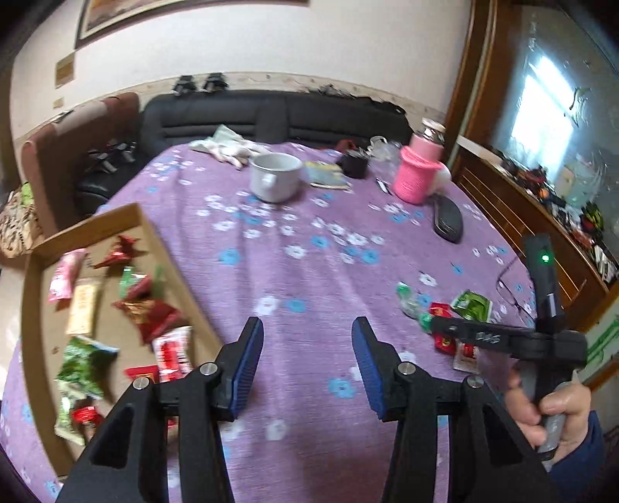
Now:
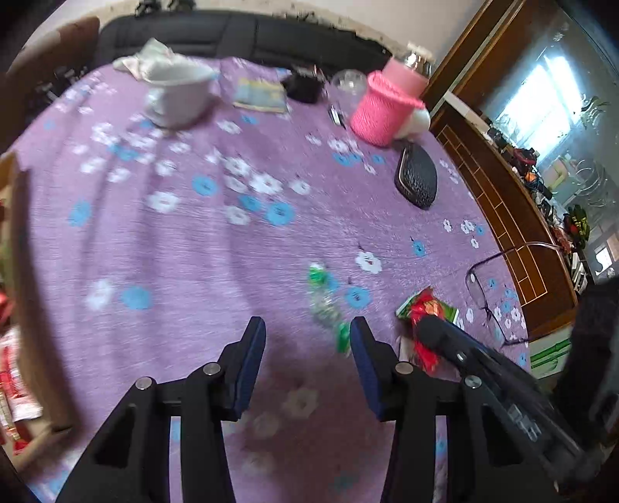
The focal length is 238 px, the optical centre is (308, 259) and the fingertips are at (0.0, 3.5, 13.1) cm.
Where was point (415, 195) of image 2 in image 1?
[449, 234]
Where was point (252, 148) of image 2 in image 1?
[340, 217]
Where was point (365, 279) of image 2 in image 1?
[428, 290]
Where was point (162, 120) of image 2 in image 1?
[270, 197]
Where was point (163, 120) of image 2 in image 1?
[271, 197]
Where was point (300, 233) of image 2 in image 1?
[385, 267]
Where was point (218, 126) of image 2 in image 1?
[313, 202]
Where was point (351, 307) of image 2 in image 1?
[423, 306]
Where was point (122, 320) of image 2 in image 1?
[289, 318]
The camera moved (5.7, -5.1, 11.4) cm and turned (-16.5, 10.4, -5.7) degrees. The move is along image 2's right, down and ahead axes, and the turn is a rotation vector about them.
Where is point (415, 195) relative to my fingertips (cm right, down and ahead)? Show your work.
Same point in image 1: (449, 234)
Lens distortion: too large to triangulate
Depth by eye ≈ 28.0 cm
Right of the camera ≈ 14.0 cm
Down from the camera ≈ -8.4 cm
Offset = (right, down, depth) - fingertips = (14.0, -8.4, 28.0) - (0.0, 3.5, 13.1) = (14.0, -11.9, 14.9) cm
Between the fingers? no
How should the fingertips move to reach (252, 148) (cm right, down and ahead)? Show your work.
Same point in image 1: (340, 217)
Lens distortion: too large to triangulate
Depth by eye ≈ 23.0 cm
Right of the camera ≈ -5.9 cm
Down from the camera ≈ -11.9 cm
Offset = (right, down, depth) - fingertips = (-5.9, -11.9, 23.0) - (0.0, 3.5, 13.1) = (-5.9, -15.4, 9.9) cm
Between the fingers? no
